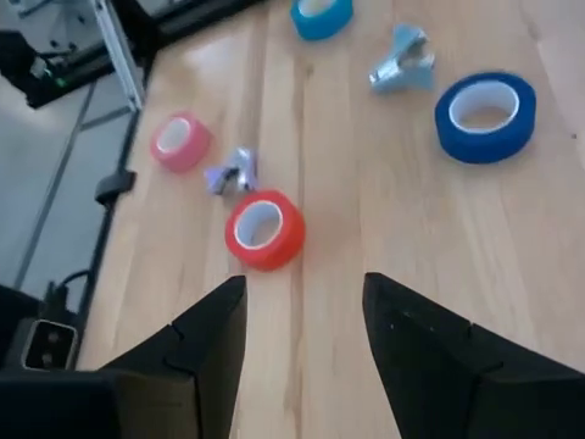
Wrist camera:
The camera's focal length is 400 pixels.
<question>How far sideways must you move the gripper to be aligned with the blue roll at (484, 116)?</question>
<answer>Right by 0.142 m</answer>
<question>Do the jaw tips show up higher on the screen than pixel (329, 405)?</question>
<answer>Yes</answer>
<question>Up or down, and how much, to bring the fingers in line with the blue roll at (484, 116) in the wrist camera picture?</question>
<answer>Up by 0.028 m</answer>
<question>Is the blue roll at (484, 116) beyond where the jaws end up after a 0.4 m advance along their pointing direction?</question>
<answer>No</answer>
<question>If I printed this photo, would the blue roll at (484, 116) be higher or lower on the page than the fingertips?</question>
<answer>Higher</answer>
